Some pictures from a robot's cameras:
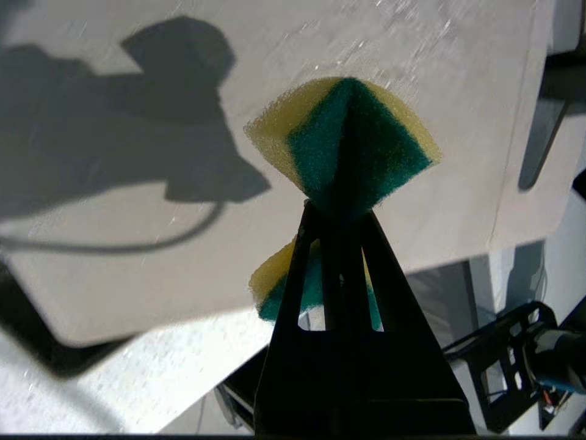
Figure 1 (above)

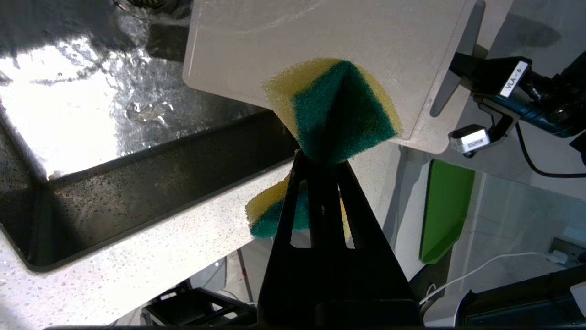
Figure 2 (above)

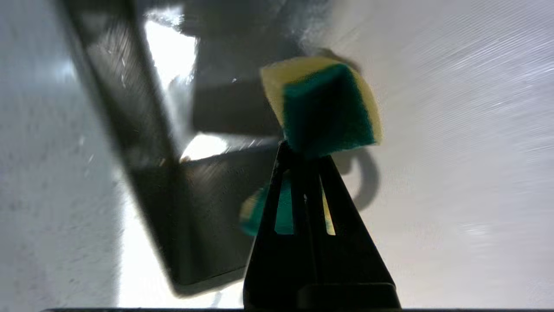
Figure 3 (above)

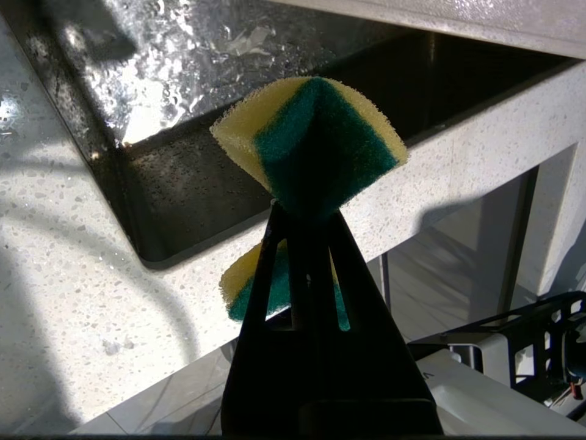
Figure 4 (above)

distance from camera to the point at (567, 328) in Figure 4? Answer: ~60.2 cm
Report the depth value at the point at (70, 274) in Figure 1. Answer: ~21.9 cm
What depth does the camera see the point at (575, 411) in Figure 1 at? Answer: ~93.1 cm
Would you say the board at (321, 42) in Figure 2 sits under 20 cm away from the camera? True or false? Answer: false
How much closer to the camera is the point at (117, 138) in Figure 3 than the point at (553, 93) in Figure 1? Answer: 7.2 cm
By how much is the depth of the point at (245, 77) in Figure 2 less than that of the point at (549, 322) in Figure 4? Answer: 24.5 cm
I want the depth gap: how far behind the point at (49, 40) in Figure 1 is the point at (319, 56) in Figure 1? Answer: ~4.0 cm
